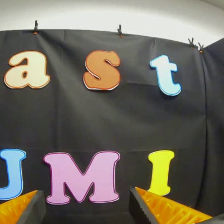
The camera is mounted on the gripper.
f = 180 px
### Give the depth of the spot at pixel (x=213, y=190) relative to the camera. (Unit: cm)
89.0 cm, roughly.

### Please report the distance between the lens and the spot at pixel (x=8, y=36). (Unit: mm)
It's about 857 mm away.

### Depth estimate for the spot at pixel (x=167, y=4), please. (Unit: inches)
About 71.4 in.

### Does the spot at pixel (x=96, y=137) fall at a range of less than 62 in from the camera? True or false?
True.

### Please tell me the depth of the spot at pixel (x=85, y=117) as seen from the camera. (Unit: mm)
860 mm, roughly.

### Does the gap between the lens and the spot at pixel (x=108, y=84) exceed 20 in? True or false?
True.

